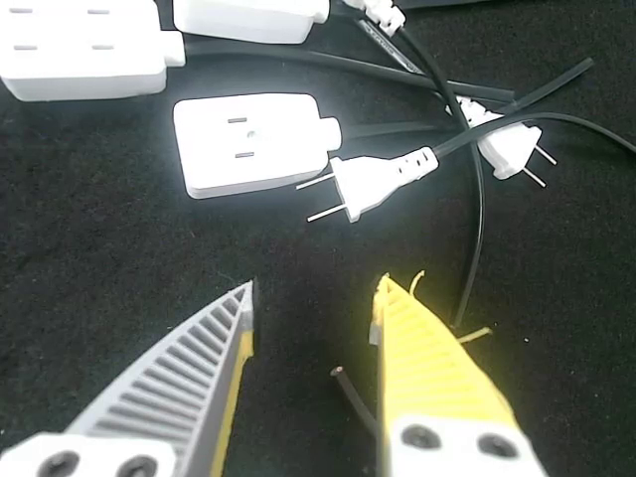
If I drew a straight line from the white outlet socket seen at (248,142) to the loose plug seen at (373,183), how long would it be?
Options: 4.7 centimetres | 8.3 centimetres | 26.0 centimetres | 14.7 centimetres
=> 4.7 centimetres
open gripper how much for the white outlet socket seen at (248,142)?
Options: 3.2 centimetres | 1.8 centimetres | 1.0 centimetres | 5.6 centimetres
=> 3.2 centimetres
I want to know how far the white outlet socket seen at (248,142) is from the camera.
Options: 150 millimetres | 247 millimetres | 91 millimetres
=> 150 millimetres
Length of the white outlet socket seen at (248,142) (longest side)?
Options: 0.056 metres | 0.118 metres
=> 0.056 metres
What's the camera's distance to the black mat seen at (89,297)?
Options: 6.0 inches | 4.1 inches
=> 6.0 inches
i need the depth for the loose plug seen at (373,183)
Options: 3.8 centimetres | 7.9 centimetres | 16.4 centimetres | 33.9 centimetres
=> 16.4 centimetres
